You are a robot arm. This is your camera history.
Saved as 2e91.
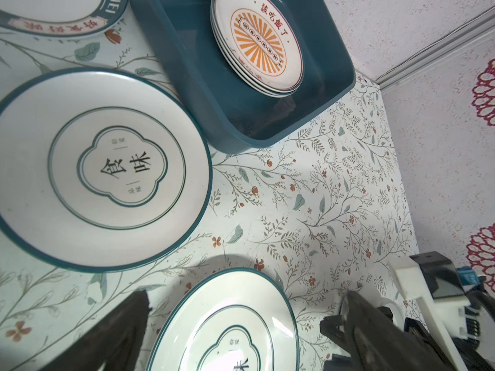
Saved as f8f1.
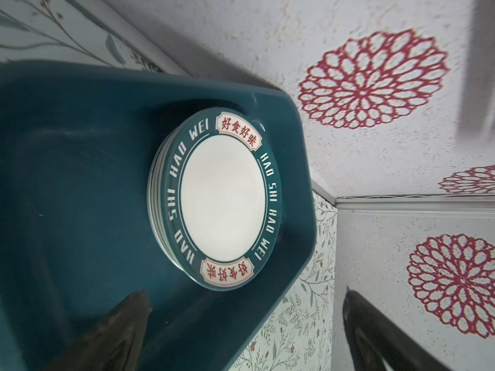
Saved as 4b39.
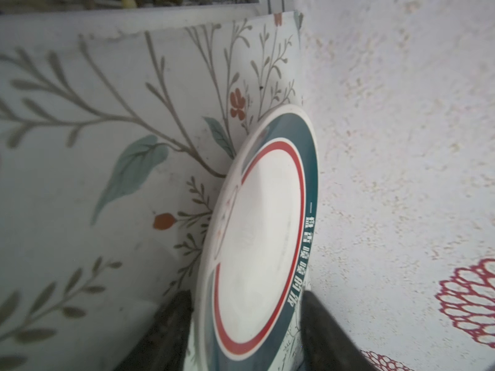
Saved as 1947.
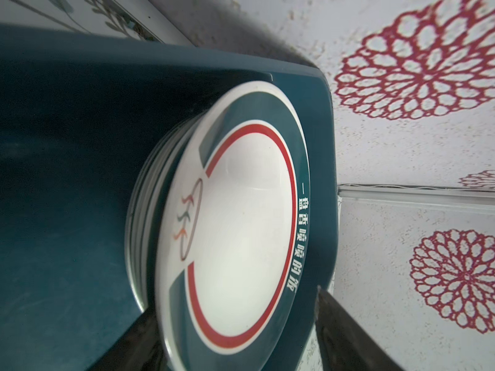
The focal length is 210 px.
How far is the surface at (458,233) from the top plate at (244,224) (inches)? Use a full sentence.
The real-world distance between the surface at (458,233) and the top plate at (244,224) is approximately 25 in.

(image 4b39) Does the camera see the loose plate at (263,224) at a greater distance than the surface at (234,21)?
Yes.

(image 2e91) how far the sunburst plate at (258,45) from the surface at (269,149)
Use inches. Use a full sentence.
A string stretched from the sunburst plate at (258,45) to the surface at (269,149) would measure 6 in.

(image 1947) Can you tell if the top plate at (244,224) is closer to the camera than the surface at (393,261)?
Yes.

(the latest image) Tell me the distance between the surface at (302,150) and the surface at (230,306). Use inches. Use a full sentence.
The distance of the surface at (302,150) from the surface at (230,306) is about 5 in.

